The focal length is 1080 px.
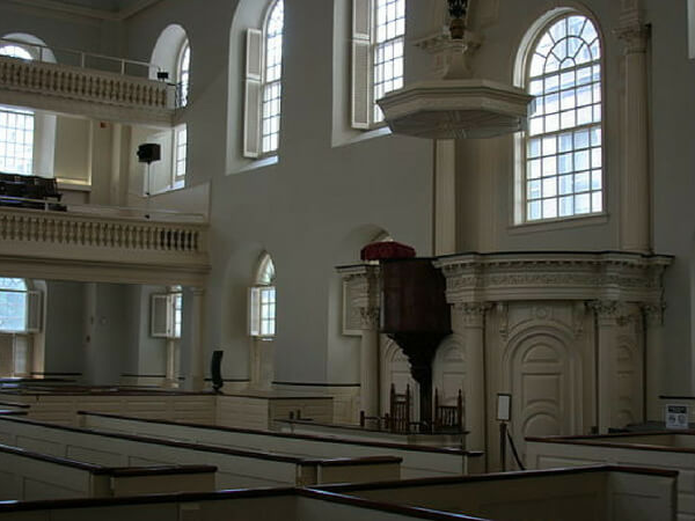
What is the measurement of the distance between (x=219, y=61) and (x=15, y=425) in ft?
43.2

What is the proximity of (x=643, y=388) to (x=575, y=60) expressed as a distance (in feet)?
16.5

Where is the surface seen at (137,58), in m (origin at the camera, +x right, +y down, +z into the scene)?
(-5.22, -5.02, 26.91)

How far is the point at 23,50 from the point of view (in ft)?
87.8

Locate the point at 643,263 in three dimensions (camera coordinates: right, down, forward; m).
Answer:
(3.66, 0.04, 13.38)

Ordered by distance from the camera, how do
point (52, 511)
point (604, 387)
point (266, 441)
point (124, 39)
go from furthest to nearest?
1. point (124, 39)
2. point (604, 387)
3. point (266, 441)
4. point (52, 511)

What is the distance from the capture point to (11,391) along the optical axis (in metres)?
18.3

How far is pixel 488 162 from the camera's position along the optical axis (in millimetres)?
16556

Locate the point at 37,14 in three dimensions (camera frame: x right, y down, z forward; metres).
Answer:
(-7.65, -6.07, 26.73)

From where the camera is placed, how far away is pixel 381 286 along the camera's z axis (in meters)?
14.1

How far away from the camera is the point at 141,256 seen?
2253cm

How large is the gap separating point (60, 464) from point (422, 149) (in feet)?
34.4

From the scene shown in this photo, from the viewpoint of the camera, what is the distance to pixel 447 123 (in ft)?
48.5

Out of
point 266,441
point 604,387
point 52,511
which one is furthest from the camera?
point 604,387

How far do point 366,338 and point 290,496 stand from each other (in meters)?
8.63

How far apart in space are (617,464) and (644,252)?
18.0 ft

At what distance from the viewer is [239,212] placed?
2237 cm

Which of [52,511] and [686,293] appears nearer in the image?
[52,511]

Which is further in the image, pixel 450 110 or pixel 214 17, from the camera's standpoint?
pixel 214 17

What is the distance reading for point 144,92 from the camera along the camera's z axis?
2489 cm

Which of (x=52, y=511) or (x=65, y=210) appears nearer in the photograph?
(x=52, y=511)

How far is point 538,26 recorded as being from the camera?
636 inches

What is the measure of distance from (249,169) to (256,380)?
4426 millimetres
